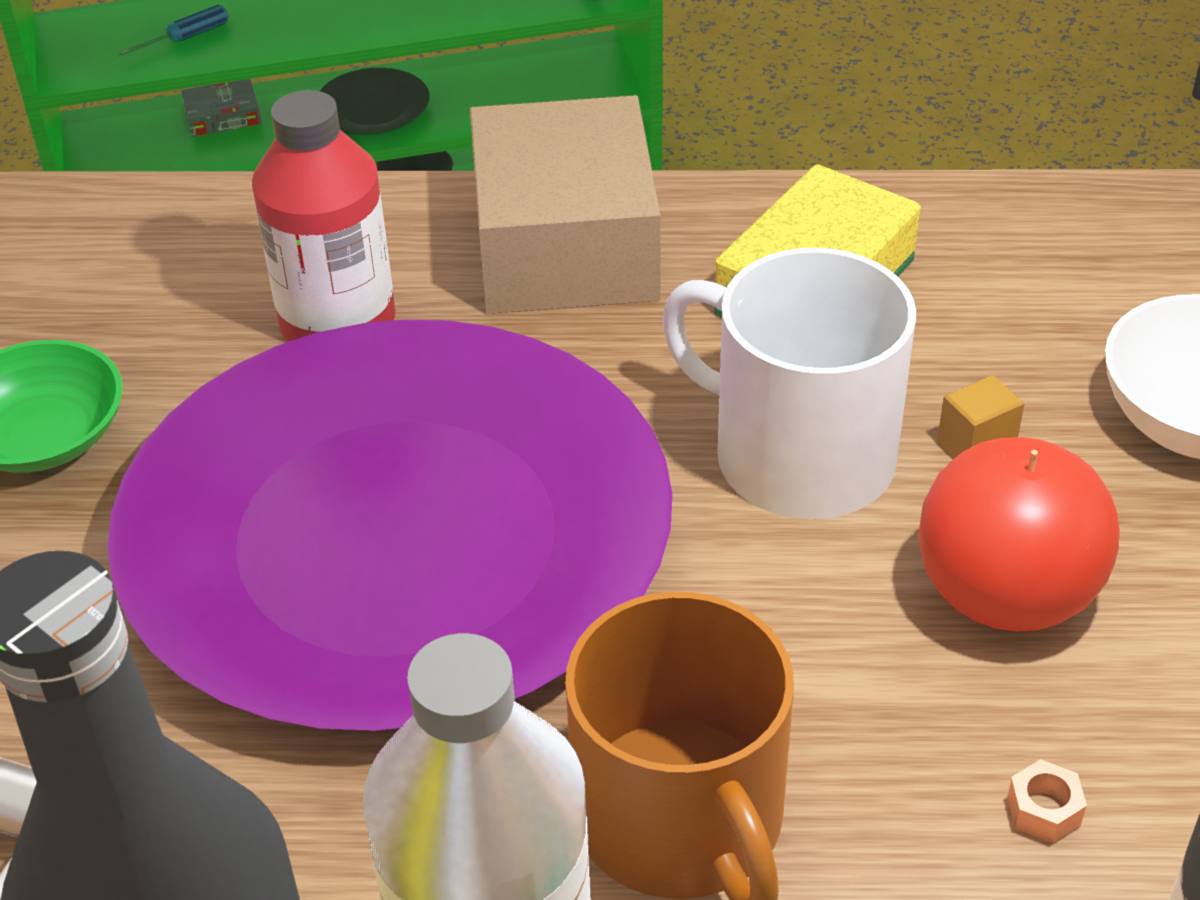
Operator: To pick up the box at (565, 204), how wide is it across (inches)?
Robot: About 3 inches
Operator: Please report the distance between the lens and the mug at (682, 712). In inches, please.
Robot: About 29 inches
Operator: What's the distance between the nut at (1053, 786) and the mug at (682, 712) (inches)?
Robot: About 6 inches
